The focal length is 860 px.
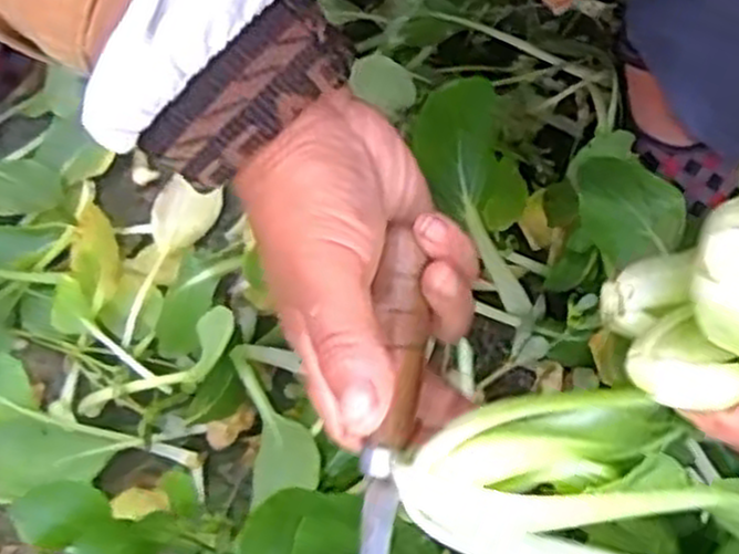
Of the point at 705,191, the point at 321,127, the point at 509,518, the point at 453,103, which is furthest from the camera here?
the point at 705,191

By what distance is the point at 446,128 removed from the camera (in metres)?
0.464

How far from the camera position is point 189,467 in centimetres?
59.5

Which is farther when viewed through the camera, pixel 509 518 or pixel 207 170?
pixel 207 170

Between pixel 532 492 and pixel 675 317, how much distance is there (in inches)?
3.07

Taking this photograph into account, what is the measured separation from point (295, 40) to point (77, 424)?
0.364 meters

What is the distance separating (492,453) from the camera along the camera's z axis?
0.928 feet

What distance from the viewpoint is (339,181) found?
0.988 ft

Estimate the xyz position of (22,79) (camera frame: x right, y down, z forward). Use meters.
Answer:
(-0.249, -0.147, 0.690)

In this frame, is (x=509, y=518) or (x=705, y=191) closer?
(x=509, y=518)

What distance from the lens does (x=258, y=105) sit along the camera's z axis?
301 millimetres

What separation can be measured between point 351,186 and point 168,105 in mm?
64

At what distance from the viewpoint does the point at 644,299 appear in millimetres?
259

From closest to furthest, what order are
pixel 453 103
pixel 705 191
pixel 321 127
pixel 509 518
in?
pixel 509 518
pixel 321 127
pixel 453 103
pixel 705 191

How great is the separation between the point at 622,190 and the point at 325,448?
0.788 ft

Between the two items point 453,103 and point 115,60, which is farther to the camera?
point 453,103

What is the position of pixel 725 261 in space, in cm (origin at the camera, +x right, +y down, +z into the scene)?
(9.2, -0.4, 20.9)

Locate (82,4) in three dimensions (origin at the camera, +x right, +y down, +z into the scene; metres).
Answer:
(-0.089, -0.087, 0.294)

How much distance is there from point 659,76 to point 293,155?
326 millimetres

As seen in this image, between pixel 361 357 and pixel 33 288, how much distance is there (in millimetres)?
402

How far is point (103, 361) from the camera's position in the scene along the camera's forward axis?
593 mm

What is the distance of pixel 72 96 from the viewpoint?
2.267ft

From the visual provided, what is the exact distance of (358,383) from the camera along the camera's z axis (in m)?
0.272
